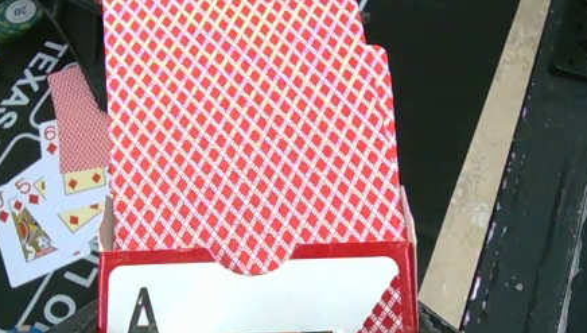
distance from camera to the point at <584, 309>: 39.3 centimeters.
line length the point at <466, 70> to the deck at <238, 99>: 40.4 centimeters.
measured distance the point at <519, 282> to the point at <302, 158>: 33.2 centimeters.
the deck at <238, 99> depth value: 13.3 centimeters.
